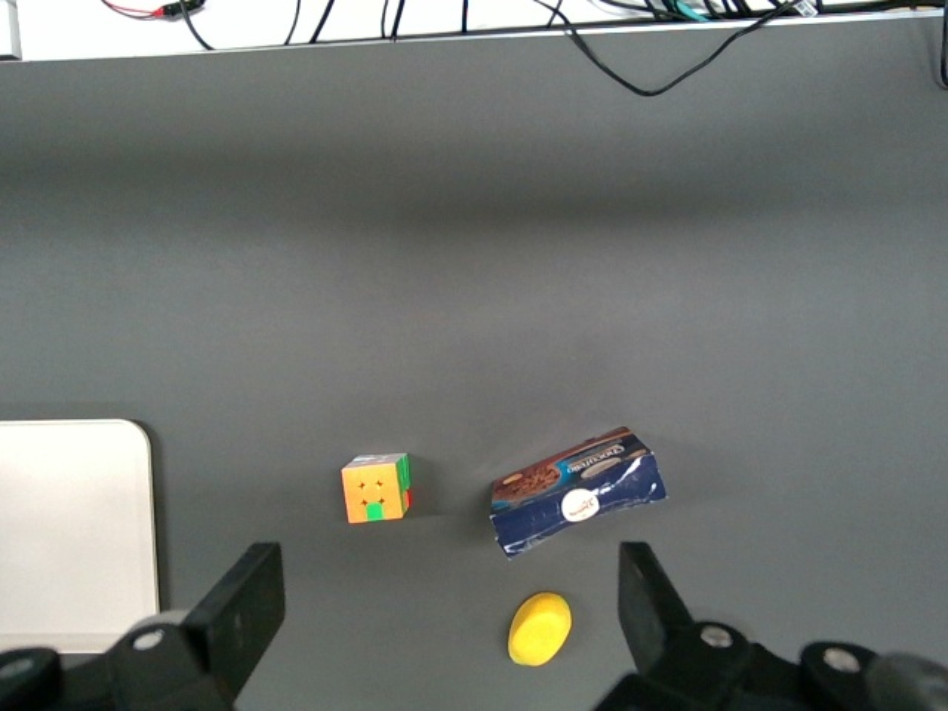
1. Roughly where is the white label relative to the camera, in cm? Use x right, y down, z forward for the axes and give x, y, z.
(8.8, 13.7, 52.5)
